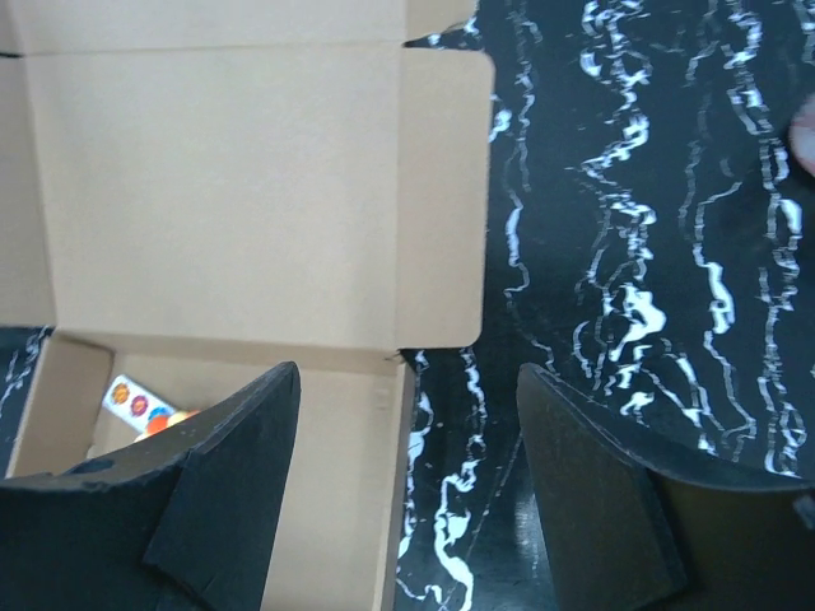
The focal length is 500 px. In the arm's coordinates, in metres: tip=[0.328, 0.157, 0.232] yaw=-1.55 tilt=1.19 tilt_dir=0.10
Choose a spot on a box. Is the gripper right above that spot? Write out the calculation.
Box: at (245, 181)
Going straight down, the gripper lands at: (468, 432)
Offset right in the picture ≈ -0.121 m
Offset up in the picture ≈ 0.144 m
Picture right, in the arm's axes = (cos(yaw), sin(yaw)) = (cos(-1.55), sin(-1.55)) = (0.021, -1.000)
Picture up, in the arm's axes = (-sin(yaw), cos(yaw)) = (1.000, 0.021)
Move = offset right · picture right + offset up · picture up = -0.121 · (0.021, -1.000) + 0.144 · (1.000, 0.021) = (0.141, 0.124) m
New position = tip + move = (0.328, 0.157) + (0.141, 0.124) = (0.469, 0.281) m
Distance to move = √(0.141² + 0.124²) = 0.188 m
Lined up (within 0.02 m)? 0.188 ≥ 0.02, so no
